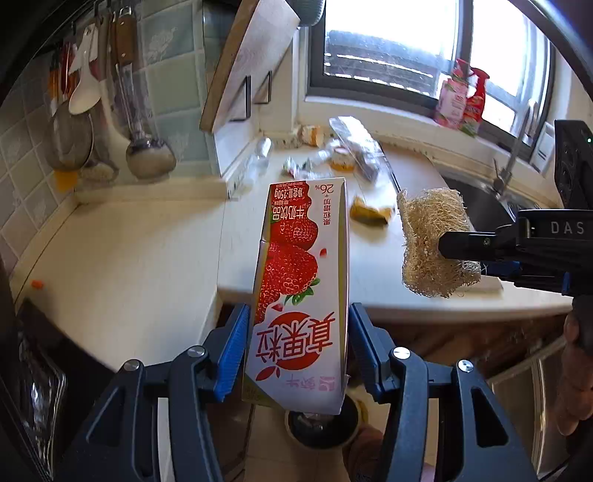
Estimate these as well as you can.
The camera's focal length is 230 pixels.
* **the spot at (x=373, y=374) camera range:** 69 millimeters
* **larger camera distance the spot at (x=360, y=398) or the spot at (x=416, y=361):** the spot at (x=360, y=398)
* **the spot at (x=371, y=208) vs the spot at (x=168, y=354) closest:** the spot at (x=168, y=354)
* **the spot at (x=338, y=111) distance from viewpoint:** 577 millimeters
